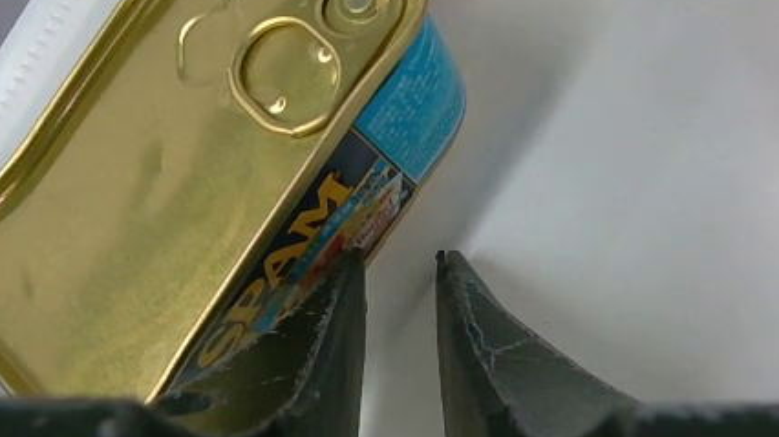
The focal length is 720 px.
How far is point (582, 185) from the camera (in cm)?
14.7
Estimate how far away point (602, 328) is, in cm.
13.9
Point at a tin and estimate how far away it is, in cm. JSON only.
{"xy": [264, 101], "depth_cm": 11.6}
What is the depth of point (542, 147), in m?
0.152
